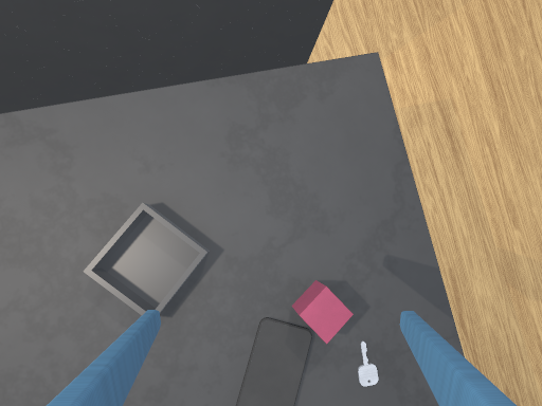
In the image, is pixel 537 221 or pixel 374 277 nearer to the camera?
pixel 374 277

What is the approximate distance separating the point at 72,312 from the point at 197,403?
190 mm

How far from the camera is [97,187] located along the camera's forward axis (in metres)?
0.370

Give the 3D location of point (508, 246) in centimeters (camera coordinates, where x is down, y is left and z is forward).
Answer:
(19.7, -106.7, 129.4)

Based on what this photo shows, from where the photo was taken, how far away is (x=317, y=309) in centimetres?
34.1

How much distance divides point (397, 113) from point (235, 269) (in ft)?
3.958

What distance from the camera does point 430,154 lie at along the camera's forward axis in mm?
1294

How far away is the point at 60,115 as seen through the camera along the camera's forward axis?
14.69 inches

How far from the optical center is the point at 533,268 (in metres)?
1.298

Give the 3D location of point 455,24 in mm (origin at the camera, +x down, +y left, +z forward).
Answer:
(-855, -886, 1383)

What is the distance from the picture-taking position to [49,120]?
0.371 m

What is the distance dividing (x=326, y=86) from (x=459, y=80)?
4.245ft

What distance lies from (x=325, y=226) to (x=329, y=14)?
128.2cm

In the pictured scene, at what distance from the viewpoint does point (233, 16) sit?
0.534 m

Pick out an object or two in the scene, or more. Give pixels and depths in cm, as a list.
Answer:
- key (366, 370): 38.4 cm
- tray (146, 260): 36.5 cm
- block (322, 311): 34.1 cm
- phone (275, 364): 36.6 cm

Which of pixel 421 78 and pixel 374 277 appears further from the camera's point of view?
pixel 421 78

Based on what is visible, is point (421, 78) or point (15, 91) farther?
point (421, 78)

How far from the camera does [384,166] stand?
0.422 metres
